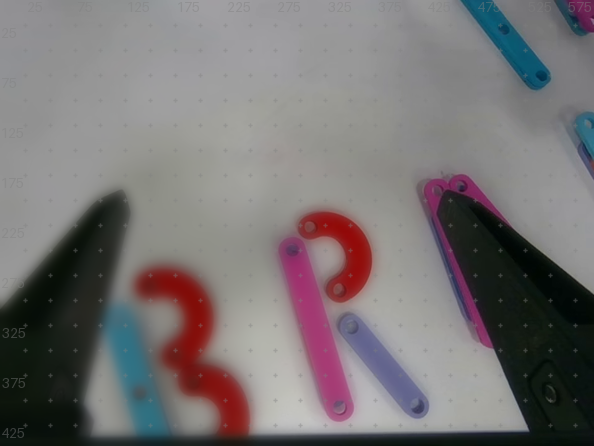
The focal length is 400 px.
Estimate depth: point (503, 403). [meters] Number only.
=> 0.31
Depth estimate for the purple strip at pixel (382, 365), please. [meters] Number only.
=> 0.29
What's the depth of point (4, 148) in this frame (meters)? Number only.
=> 0.28
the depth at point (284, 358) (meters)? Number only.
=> 0.29
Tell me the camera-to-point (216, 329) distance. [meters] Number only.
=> 0.28
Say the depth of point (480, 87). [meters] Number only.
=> 0.35
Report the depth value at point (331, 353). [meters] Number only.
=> 0.28
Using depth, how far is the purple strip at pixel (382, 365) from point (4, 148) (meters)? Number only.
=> 0.33
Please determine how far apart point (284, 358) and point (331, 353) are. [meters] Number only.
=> 0.03
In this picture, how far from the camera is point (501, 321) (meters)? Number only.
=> 0.10
